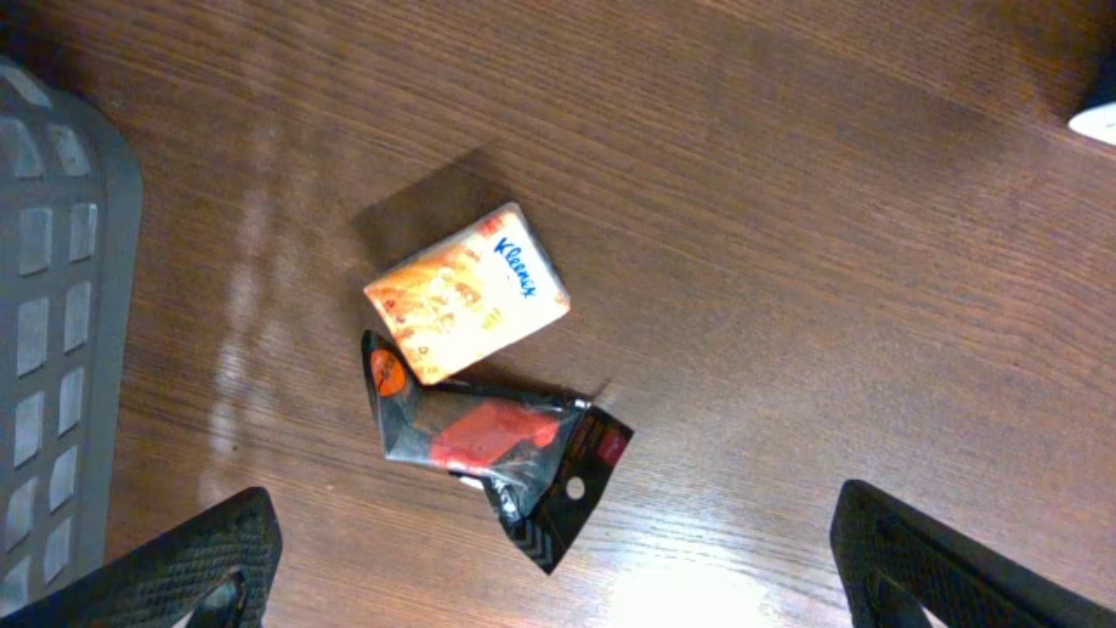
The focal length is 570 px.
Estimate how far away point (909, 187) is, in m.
0.266
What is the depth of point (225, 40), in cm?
24.2
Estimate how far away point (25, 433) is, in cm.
20.4
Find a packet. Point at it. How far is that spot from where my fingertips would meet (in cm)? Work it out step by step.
Where the fingertips would meet: pixel (553, 515), depth: about 9.5 cm
Packet: pixel (536, 443), depth: about 27.0 cm
Ahead = object depth - fingertip depth = 27.0 - 9.5 = 17.5 cm
Right of the fingertips: about -1.0 cm
Down from the fingertips: about 2.8 cm
Total distance = sqrt(ahead^2 + right^2 + down^2) = sqrt(17.5^2 + (-1.0)^2 + 2.8^2) = 17.8 cm
